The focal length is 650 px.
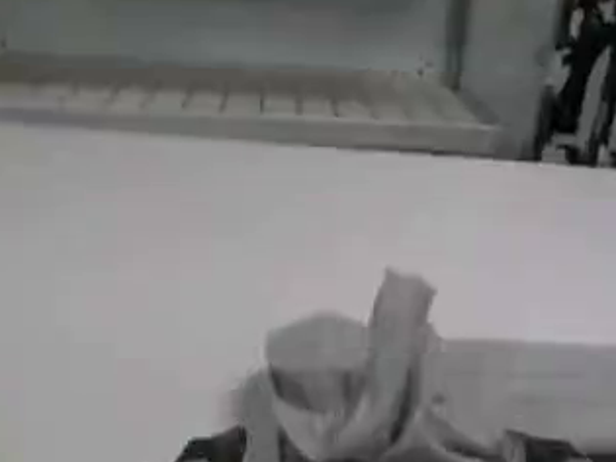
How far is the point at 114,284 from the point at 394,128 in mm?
690

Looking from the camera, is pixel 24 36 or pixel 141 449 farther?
pixel 24 36

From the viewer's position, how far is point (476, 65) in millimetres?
1139

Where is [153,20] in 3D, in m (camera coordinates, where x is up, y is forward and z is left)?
(0.394, 1.273, 0.290)

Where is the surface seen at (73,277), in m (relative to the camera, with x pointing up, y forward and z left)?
(-0.026, 0.363, 0.130)

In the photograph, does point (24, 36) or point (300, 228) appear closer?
point (300, 228)

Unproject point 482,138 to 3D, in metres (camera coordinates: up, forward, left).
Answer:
(0.139, 0.980, -0.264)

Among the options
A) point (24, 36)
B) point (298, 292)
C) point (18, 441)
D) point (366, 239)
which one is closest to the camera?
point (18, 441)

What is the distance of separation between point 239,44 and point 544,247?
38.48 inches

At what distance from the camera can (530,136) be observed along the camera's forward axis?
35.34 inches

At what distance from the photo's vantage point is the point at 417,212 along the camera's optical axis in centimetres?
48.7

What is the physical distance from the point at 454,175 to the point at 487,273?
0.634 ft

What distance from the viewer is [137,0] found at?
1259mm

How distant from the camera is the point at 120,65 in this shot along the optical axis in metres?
1.251

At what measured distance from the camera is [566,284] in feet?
1.281

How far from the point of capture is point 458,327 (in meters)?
0.338

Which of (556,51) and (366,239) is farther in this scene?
(556,51)

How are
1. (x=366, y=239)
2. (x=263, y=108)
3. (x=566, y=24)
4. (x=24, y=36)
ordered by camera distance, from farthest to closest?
1. (x=24, y=36)
2. (x=263, y=108)
3. (x=566, y=24)
4. (x=366, y=239)

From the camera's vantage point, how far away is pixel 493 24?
1067 millimetres

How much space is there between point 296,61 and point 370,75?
0.150 m

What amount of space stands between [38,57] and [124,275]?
104.0 centimetres

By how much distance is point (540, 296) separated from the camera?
376 mm

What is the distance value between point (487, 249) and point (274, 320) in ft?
0.569
